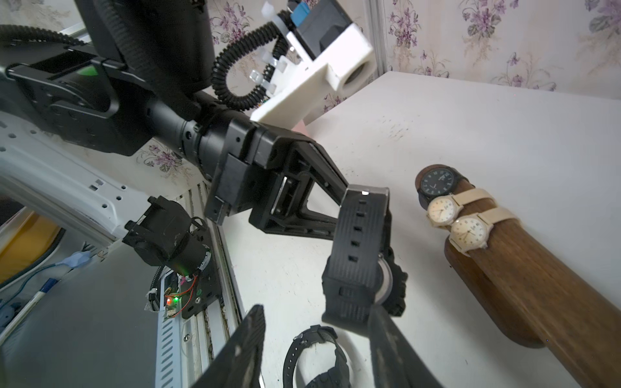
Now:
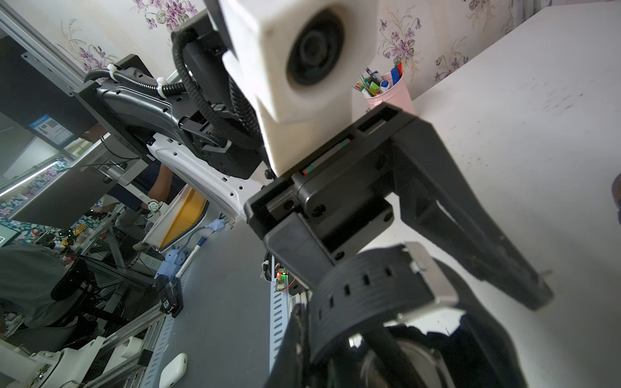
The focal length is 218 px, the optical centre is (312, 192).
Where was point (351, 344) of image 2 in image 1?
moved
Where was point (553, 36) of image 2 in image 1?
[393, 89]
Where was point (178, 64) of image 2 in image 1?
moved
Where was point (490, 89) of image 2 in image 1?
[359, 120]
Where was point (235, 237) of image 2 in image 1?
[106, 271]
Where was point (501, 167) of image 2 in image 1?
[366, 177]
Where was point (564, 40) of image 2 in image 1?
[399, 93]
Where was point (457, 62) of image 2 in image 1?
[339, 99]
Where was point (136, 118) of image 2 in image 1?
out of view
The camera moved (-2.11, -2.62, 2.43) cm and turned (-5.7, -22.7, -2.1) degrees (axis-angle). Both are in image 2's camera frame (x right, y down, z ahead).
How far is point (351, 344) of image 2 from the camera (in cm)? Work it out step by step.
Same point in image 1: it moved, so can't triangulate
Depth ≈ 6.9 cm
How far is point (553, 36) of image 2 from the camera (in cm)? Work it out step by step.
Same point in image 1: (393, 89)
Lens distortion: small, but non-square pixels can throw off triangulation
Depth ≈ 46.0 cm
